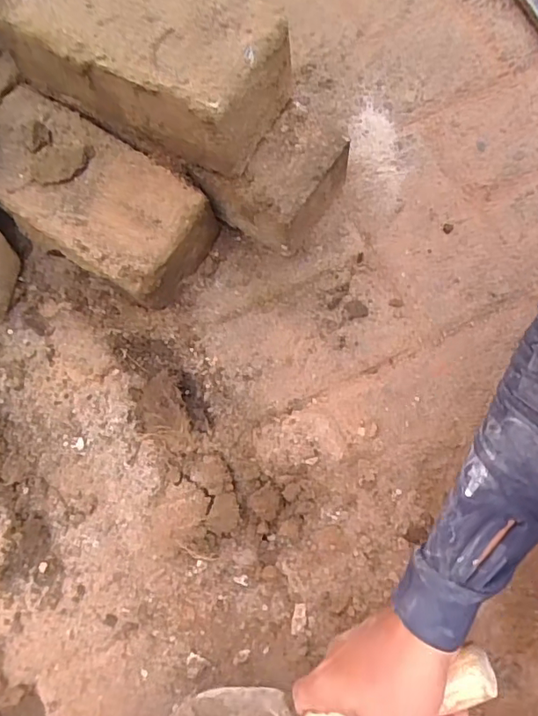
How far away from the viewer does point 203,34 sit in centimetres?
38.0

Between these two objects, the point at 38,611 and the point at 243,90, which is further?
the point at 38,611

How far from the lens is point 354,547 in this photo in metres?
0.45

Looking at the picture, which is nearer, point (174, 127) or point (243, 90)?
point (243, 90)

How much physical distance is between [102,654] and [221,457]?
0.18 meters

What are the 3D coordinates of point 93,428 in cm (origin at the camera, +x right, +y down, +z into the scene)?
(-15.8, 6.3, 49.3)

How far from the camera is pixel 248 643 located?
1.436 ft

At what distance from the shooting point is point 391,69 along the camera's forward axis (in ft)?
1.83

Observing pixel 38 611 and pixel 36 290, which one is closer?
pixel 38 611

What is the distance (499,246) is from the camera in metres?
0.50

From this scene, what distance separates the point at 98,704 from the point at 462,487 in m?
0.34

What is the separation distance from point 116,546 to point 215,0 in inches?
17.33

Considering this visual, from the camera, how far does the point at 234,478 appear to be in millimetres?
471

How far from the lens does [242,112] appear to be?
392mm

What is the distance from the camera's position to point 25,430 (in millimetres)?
497

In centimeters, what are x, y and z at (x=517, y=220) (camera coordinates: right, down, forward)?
(24.4, -13.5, 50.9)

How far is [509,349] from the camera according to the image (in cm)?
48.1

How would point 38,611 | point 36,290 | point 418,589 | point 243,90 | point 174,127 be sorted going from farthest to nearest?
point 36,290 > point 38,611 > point 174,127 > point 243,90 > point 418,589

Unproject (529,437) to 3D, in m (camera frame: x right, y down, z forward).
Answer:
(0.147, 0.045, 0.293)

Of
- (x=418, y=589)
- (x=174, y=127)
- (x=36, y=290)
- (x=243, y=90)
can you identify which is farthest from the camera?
(x=36, y=290)

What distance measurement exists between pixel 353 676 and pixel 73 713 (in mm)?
256

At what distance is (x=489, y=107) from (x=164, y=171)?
34.1 cm

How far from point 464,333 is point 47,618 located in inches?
17.30
